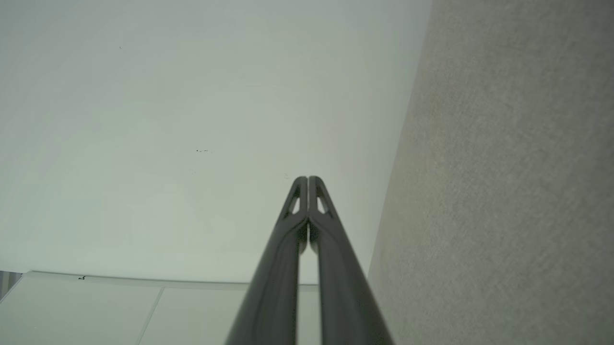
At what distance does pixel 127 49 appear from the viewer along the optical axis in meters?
0.531

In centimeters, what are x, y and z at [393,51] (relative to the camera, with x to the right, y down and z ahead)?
(19.9, -27.1, 52.6)

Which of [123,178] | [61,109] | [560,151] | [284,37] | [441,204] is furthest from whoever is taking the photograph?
[123,178]

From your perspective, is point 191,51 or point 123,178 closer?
point 191,51

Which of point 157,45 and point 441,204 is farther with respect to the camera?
point 157,45

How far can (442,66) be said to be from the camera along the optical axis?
22.4 cm

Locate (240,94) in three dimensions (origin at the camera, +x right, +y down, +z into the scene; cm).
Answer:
(-16.4, -19.1, 58.5)

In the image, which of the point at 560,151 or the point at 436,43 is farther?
the point at 436,43

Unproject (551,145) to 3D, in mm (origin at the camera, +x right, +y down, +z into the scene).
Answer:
(139, -14, 125)

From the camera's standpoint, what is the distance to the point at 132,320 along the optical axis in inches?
32.32

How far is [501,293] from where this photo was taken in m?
0.157

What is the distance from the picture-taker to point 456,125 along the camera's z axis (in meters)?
0.203

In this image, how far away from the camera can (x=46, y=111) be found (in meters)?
0.614

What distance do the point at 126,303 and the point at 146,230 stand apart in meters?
0.301

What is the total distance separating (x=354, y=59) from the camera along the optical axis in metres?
0.536

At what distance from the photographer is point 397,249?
33.2cm

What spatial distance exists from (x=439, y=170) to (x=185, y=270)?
43.03 inches

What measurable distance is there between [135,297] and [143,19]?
978 mm

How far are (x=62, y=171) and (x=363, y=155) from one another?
37.84 inches

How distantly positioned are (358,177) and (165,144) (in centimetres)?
57.8

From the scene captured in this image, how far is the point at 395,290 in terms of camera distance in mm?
337

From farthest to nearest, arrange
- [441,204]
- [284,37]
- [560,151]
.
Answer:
[284,37] > [441,204] > [560,151]

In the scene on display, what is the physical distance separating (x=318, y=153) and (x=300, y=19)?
0.330m
